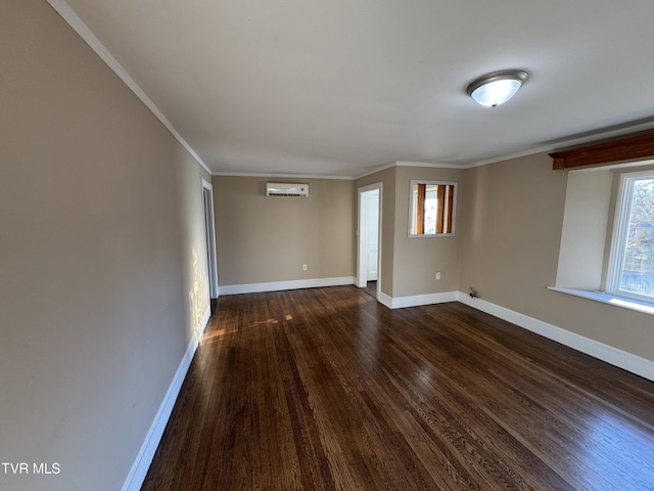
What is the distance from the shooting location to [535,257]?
326 centimetres

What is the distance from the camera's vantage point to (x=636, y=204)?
269cm

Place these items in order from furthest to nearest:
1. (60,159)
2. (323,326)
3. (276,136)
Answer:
(323,326)
(276,136)
(60,159)

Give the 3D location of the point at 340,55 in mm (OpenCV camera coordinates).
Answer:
(70, -957, 1302)

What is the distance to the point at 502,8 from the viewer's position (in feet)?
3.30

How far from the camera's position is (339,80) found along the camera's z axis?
154 centimetres

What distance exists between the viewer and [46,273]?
0.87m

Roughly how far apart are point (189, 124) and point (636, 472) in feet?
12.9

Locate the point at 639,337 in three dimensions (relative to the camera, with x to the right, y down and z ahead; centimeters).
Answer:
(292, 86, 241)

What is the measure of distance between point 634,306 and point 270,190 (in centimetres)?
486

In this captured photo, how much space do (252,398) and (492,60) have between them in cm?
280

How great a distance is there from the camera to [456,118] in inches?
84.2

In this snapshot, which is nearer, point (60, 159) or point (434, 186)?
point (60, 159)

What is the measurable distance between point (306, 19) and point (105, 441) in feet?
6.65

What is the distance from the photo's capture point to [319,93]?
66.7 inches

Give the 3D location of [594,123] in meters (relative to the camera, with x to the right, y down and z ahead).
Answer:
(2.37, -1.08, 2.29)

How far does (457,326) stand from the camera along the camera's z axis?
3494mm

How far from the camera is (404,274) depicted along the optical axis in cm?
415

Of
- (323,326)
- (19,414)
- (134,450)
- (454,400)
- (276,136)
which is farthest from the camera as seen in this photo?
(323,326)

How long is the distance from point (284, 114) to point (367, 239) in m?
3.59

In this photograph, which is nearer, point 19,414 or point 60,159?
point 19,414

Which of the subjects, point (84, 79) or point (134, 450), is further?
point (134, 450)

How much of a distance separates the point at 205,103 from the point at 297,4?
3.80ft
